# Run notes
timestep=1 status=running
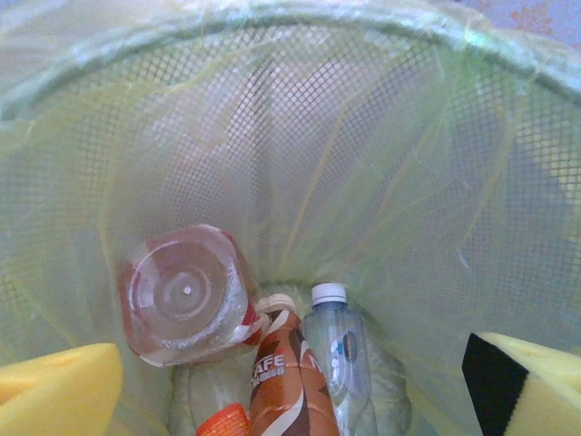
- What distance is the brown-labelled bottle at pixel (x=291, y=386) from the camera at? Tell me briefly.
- Approximately 23.4 cm.
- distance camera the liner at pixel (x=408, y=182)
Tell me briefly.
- About 19.8 cm.
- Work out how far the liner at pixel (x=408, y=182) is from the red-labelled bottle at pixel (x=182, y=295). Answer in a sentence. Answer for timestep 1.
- It comes to 13.6 cm.
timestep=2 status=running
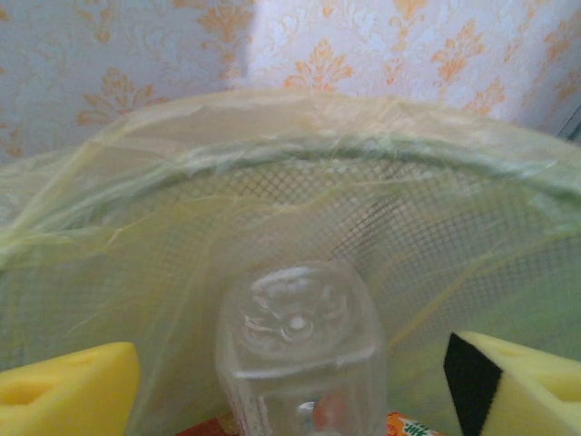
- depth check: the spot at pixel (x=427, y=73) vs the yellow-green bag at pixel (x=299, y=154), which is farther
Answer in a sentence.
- It would be the spot at pixel (x=427, y=73).
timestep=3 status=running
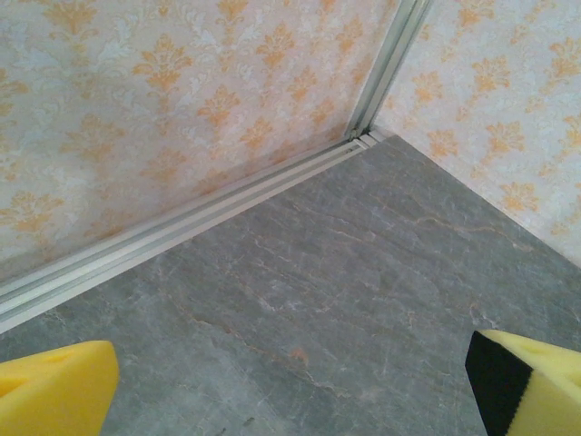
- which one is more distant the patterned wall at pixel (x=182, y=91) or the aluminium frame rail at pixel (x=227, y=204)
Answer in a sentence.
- The farther one is the aluminium frame rail.
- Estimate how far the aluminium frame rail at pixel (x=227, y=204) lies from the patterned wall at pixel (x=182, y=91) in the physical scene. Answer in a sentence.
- The distance is about 15.1 cm.
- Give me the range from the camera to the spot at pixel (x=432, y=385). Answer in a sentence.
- I'd say 35.2 cm.
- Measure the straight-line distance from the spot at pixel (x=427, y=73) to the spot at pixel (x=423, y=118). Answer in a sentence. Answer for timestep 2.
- The distance is about 23.6 cm.
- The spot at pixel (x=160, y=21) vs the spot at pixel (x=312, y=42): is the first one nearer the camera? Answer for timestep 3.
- Yes
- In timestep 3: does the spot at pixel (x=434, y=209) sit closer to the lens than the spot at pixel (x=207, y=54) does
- No
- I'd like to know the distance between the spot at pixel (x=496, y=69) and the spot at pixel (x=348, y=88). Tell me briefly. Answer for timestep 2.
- Approximately 17.4 cm.
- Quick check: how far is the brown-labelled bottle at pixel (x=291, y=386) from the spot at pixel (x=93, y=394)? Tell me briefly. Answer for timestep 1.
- Approximately 17.2 cm.
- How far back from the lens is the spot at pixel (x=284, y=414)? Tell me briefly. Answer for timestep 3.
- Close to 30.4 cm.
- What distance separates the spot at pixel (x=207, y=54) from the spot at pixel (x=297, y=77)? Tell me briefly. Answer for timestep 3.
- Around 15.6 cm.
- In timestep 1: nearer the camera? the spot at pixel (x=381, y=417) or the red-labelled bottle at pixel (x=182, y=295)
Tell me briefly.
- Should be the red-labelled bottle at pixel (x=182, y=295).
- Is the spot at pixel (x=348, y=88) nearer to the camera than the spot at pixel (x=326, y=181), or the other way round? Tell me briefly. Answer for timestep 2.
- Looks like the spot at pixel (x=326, y=181).
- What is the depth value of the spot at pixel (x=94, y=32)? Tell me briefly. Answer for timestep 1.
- About 12.1 cm from the camera.
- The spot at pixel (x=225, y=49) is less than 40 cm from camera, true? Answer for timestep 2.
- Yes
